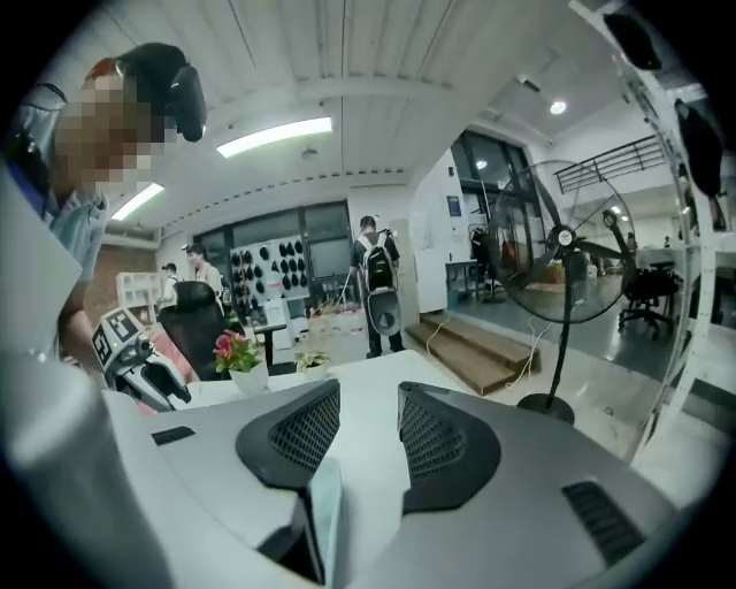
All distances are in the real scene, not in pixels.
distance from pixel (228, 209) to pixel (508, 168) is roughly 6.9 metres
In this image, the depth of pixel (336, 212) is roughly 3.2 metres.
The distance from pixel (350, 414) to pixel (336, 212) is 3.5 metres.
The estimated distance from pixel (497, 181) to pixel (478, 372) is 4.8 metres.
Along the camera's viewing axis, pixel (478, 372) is 1.2 metres out.
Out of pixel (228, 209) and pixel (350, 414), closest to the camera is pixel (350, 414).
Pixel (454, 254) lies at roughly 3.1 metres from the camera.
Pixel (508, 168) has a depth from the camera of 3.4 metres.
